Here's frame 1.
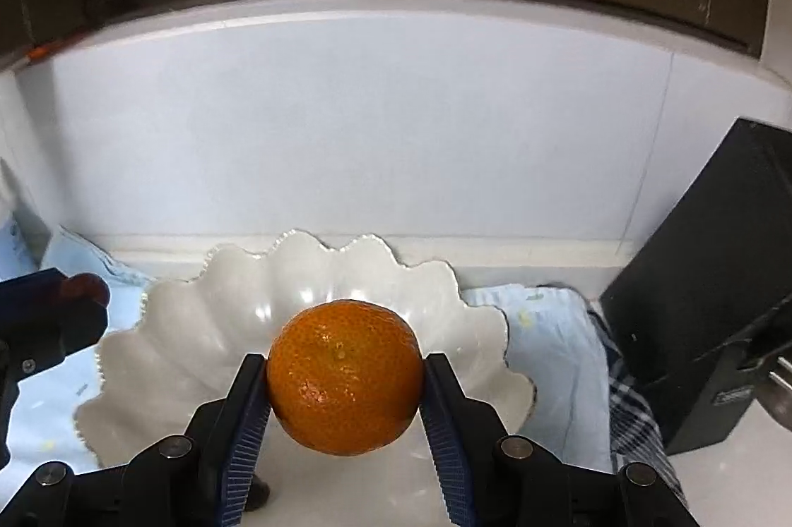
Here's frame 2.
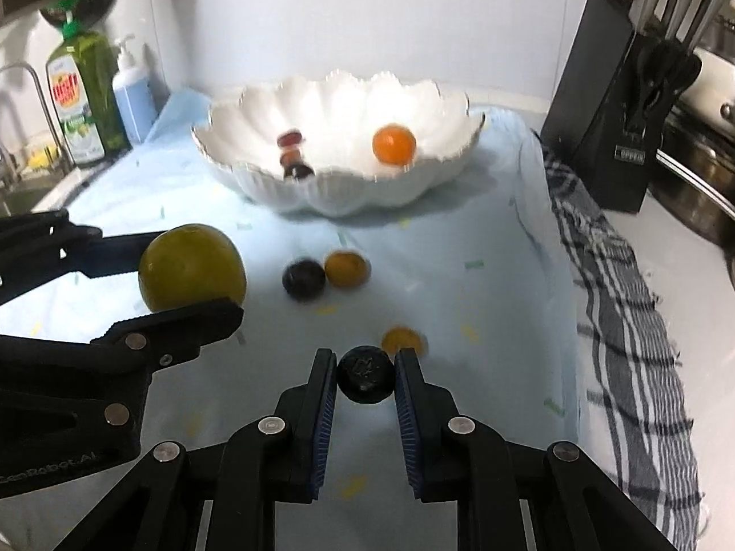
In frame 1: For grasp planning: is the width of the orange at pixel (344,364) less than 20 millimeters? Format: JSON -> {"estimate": false}
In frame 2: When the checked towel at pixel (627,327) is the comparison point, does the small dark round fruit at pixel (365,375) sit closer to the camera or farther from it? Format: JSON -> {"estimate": "closer"}
